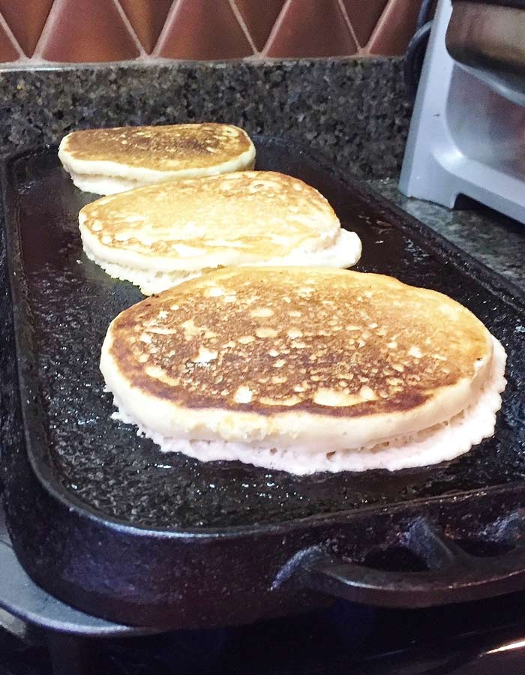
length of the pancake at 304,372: 155 millimeters
